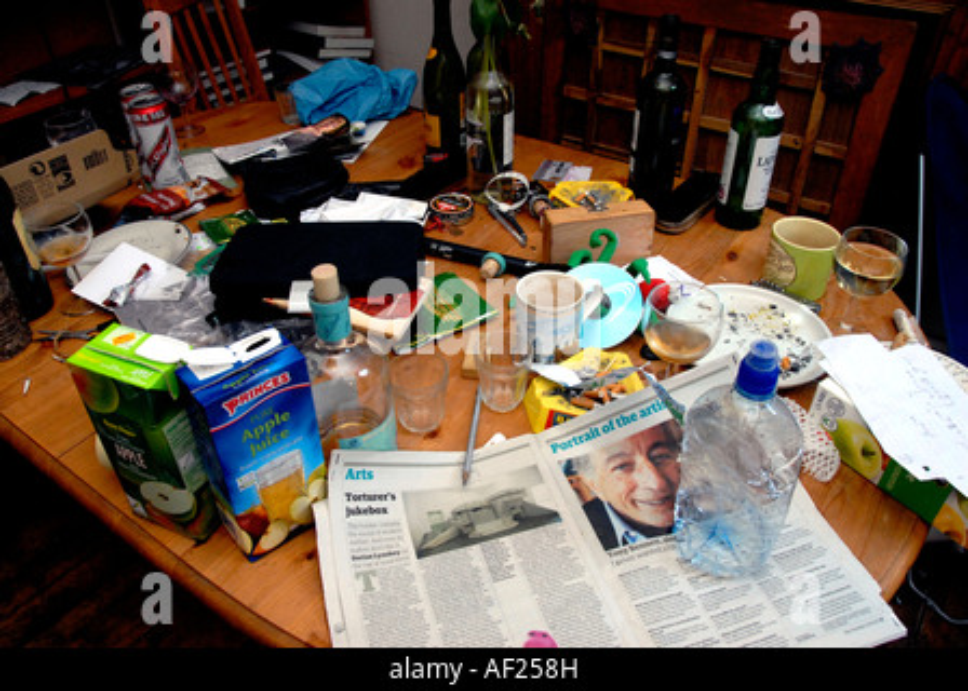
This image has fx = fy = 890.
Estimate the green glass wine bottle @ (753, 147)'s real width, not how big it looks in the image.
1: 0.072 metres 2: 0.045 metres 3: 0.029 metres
1
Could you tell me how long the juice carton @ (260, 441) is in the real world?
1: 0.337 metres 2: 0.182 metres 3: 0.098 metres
2
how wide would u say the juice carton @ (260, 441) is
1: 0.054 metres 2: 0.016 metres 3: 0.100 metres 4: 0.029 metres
3
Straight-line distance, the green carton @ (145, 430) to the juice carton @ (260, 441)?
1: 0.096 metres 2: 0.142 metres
1
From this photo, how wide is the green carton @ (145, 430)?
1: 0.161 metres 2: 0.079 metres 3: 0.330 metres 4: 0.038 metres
2
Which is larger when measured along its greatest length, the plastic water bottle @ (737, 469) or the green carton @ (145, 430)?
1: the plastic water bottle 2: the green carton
1
